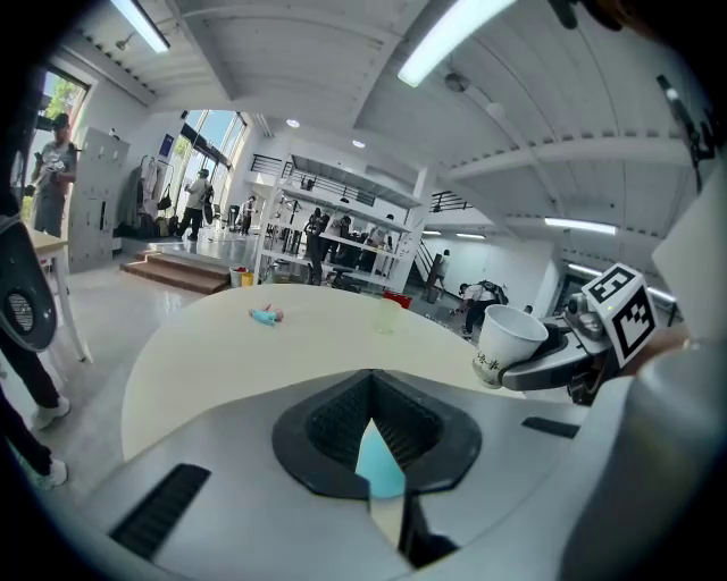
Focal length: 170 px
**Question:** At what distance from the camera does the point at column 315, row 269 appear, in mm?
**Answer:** It's 1546mm away.

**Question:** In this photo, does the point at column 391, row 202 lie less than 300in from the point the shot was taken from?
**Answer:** yep

